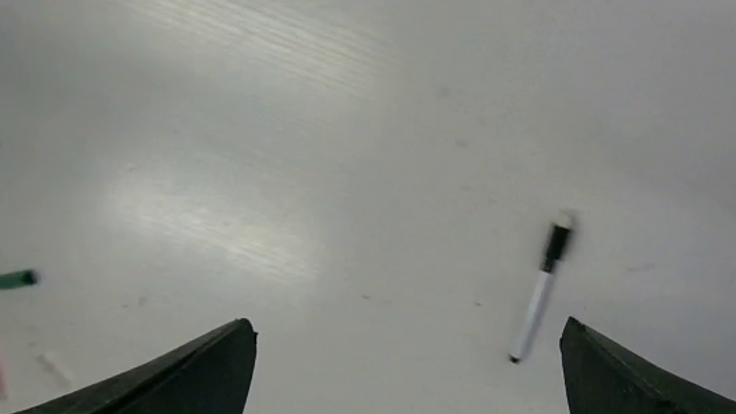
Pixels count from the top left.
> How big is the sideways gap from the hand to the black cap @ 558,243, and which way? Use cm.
right 9.5 cm
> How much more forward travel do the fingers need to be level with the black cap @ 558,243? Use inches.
6.6 in
